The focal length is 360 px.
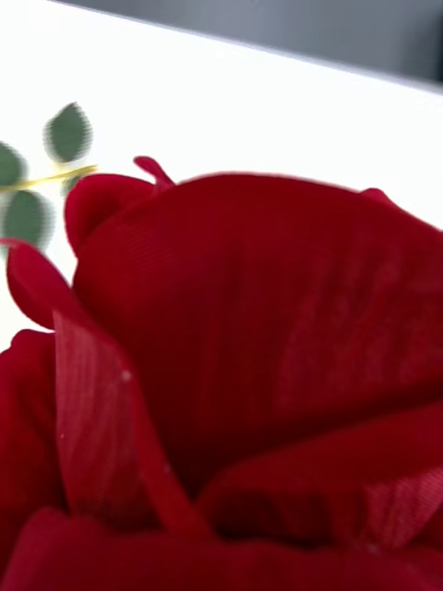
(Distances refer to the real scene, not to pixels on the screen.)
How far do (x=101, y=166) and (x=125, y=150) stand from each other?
0.076 feet

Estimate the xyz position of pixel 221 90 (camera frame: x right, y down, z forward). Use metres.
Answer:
(0.004, -0.169, 0.296)

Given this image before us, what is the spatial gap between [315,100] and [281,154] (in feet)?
0.214

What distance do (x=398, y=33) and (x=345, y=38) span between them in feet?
0.833

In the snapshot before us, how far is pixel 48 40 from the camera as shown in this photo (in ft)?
0.819

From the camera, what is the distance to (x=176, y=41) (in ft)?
0.925

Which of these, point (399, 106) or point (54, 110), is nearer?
point (54, 110)

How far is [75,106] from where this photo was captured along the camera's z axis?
0.253m

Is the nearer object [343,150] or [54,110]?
[54,110]

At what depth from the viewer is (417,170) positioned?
374 millimetres

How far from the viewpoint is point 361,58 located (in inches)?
51.27

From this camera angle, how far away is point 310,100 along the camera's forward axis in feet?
1.070

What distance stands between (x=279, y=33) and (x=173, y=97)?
3.867ft

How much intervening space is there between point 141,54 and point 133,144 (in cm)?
6.9

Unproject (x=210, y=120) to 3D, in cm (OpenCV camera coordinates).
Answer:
(-0.5, -14.3, 29.3)

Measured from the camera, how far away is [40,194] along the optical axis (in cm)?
24.6

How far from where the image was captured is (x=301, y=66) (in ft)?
1.057

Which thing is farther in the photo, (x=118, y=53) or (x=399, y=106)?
(x=399, y=106)

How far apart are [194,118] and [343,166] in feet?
0.487

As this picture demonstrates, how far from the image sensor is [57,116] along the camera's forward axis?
25.0 cm

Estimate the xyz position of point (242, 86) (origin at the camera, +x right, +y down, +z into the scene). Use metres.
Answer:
(0.021, -0.176, 0.302)
